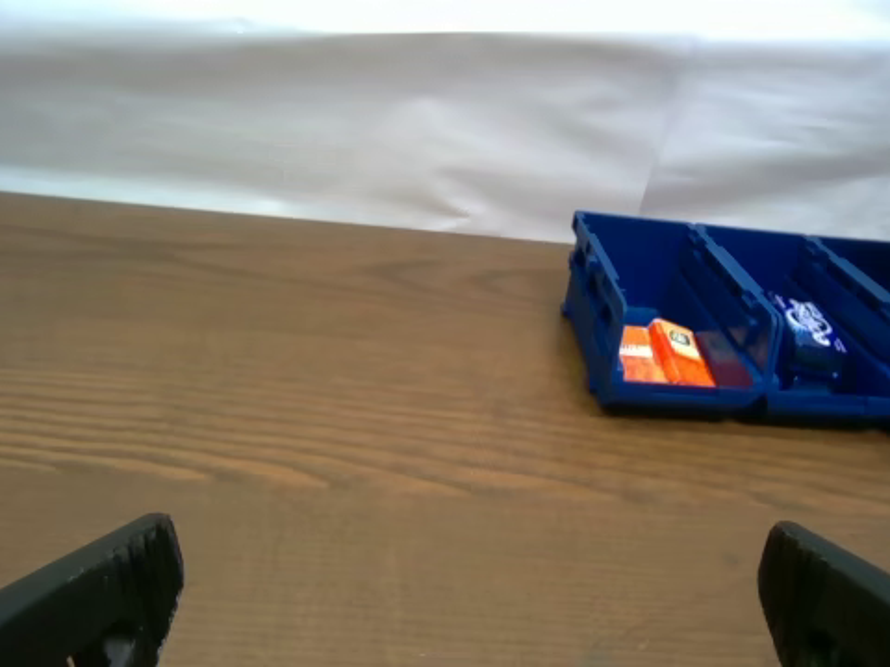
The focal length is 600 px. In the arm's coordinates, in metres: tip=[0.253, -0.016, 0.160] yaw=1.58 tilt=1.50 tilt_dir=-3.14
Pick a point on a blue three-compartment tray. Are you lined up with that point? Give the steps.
Blue three-compartment tray: at (686, 275)
Going straight down, the gripper lands: below the image
Offset right in the image ≈ 0.165 m
Offset up in the image ≈ 0.365 m
Image right, in the arm's axes = (cos(yaw), sin(yaw)) = (cos(1.58), sin(1.58)) = (-0.009, 1.000)
Image up, in the arm's axes = (-sin(yaw), cos(yaw)) = (-1.000, -0.009)
Move = offset right × image right + offset up × image up = 0.165 × (-0.009, 1.000) + 0.365 × (-1.000, -0.009) = (-0.366, 0.162) m
Goal = tip + move = (0.253, -0.016) + (-0.366, 0.162) = (-0.113, 0.146) m
Distance to move = √((-0.366)² + 0.162²) = 0.400 m
Lined up (within 0.02 m)? 0.400 ≥ 0.02, so no
